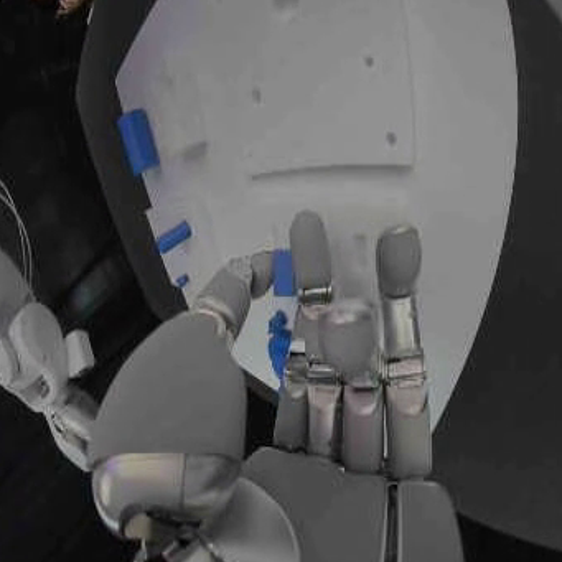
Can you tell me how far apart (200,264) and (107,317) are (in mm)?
1200

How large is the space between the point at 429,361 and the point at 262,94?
0.177 metres

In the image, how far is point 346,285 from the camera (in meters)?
0.148

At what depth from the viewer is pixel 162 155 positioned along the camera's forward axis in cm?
22.4

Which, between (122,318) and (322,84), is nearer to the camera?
(322,84)

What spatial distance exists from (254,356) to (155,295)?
13.69 inches

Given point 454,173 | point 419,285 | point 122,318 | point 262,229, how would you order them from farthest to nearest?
point 122,318 → point 262,229 → point 419,285 → point 454,173

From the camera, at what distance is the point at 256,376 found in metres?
0.305

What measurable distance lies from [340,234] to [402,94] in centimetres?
7.3

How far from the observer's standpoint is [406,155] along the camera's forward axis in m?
0.093

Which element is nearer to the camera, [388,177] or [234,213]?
[388,177]

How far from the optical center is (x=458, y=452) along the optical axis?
14.1 centimetres

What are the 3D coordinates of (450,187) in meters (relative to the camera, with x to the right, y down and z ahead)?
(0.083, -0.040, 0.090)

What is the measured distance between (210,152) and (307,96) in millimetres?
102

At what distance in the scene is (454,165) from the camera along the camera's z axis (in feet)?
0.281

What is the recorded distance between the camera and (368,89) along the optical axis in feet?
0.299

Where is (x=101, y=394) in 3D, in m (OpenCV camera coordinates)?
(-0.945, 0.446, 0.871)

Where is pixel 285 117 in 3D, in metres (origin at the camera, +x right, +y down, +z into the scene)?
(0.004, -0.078, 0.123)

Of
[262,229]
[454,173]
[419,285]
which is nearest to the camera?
[454,173]

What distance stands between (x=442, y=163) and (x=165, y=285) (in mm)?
450

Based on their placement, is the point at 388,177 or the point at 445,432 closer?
the point at 388,177

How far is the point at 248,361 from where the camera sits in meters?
0.304

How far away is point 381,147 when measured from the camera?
0.325ft
